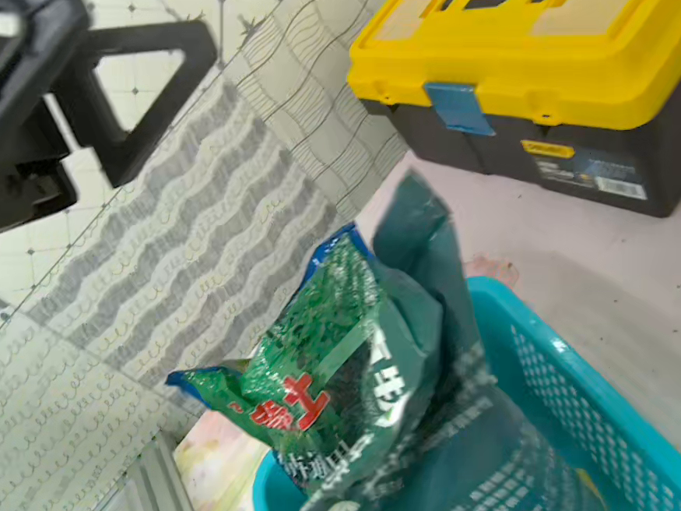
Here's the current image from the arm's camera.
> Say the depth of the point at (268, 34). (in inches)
25.5in.
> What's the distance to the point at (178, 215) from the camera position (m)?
0.649m.
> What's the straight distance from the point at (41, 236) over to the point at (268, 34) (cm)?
34.9cm.
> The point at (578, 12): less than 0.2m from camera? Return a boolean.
False
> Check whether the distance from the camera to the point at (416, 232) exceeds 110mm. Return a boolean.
True
